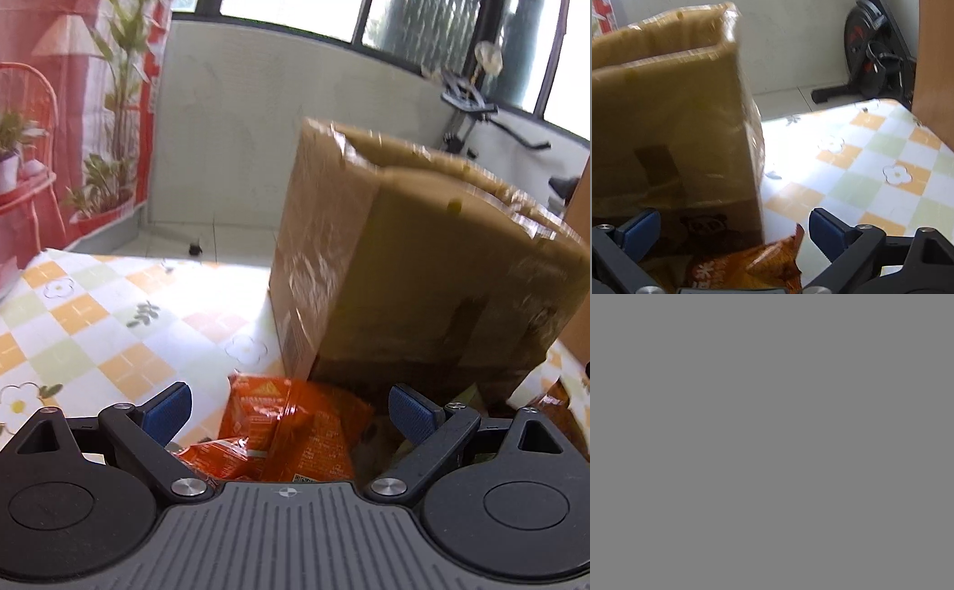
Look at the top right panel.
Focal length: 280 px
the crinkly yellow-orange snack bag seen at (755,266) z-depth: 20.7 cm.
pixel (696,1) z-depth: 141.2 cm.
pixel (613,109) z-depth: 18.4 cm.
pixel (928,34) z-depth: 42.9 cm.
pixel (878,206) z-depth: 33.6 cm.
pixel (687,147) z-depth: 21.3 cm.
